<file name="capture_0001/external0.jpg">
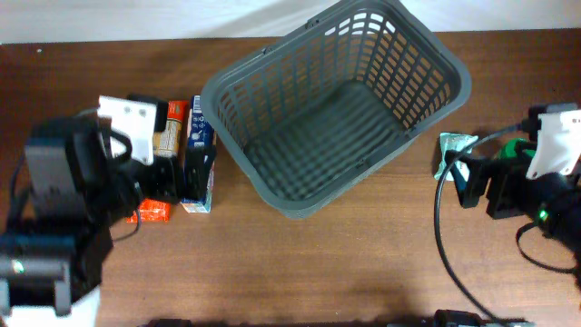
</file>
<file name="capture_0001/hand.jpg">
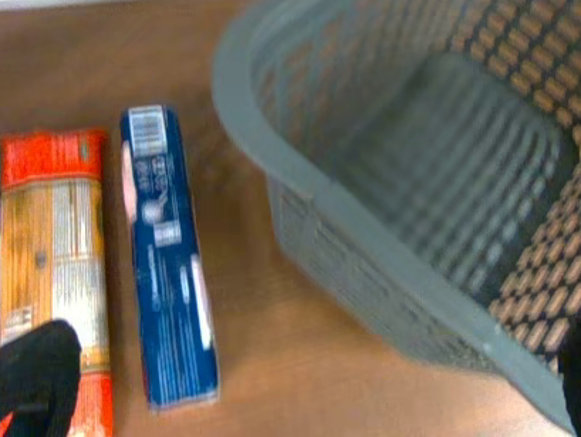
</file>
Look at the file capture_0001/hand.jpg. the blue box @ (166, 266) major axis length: 269 mm
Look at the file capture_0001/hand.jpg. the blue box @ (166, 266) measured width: 54 mm
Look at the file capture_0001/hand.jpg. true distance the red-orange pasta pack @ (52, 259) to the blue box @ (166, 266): 116 mm
